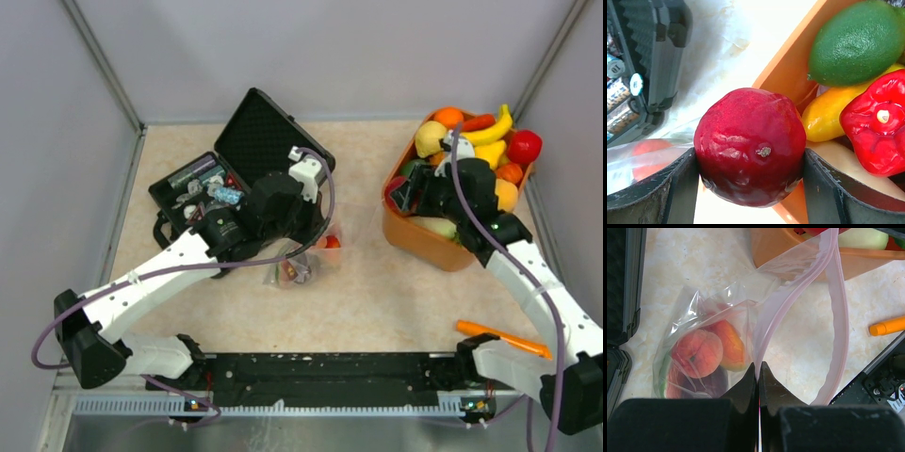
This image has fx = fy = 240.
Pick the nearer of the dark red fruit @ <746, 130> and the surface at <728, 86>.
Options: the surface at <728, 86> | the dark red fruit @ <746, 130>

the dark red fruit @ <746, 130>

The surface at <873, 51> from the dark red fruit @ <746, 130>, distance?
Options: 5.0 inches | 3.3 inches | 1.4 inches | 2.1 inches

5.0 inches

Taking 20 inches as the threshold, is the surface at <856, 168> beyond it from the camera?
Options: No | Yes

No

